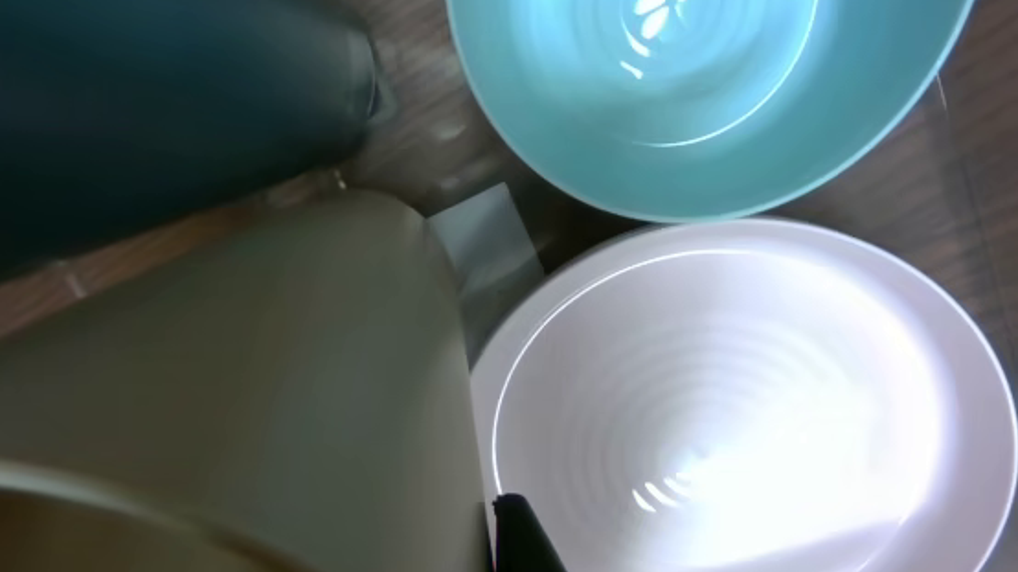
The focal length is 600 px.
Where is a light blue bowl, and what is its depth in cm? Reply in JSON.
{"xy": [688, 91], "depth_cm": 18.6}
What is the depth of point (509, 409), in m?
0.22
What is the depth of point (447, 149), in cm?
22.7
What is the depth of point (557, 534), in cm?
23.9
